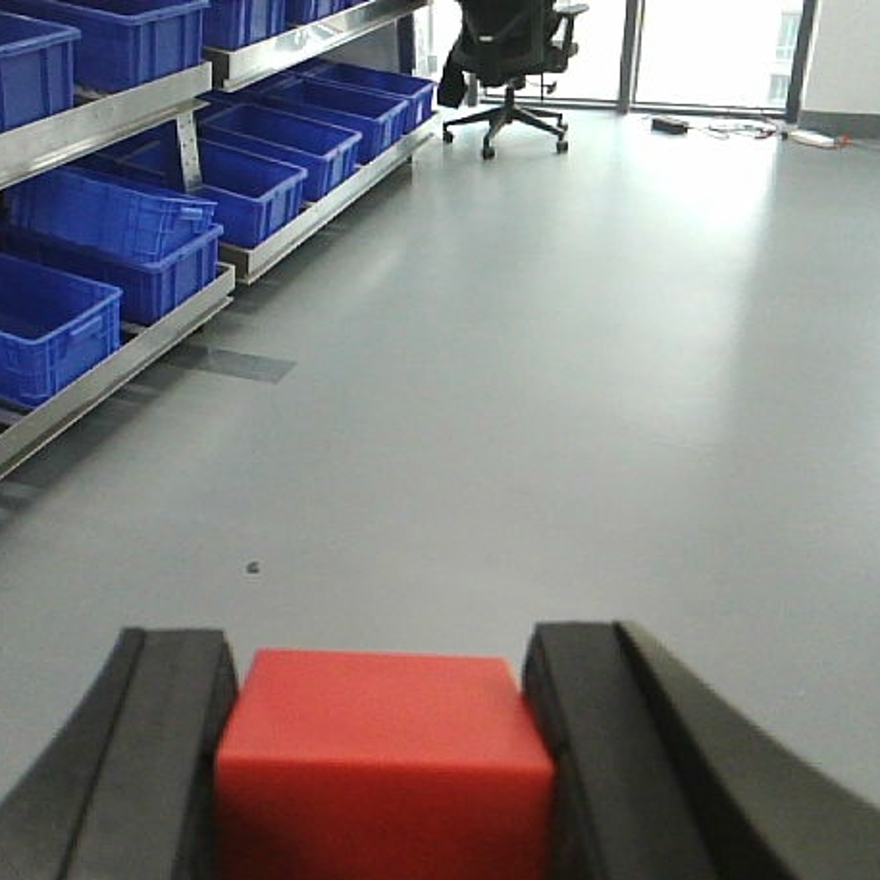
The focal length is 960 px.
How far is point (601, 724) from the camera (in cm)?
9.6
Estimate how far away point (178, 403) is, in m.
2.409
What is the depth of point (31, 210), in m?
2.279
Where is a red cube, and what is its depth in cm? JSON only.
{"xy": [388, 782], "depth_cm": 9.5}
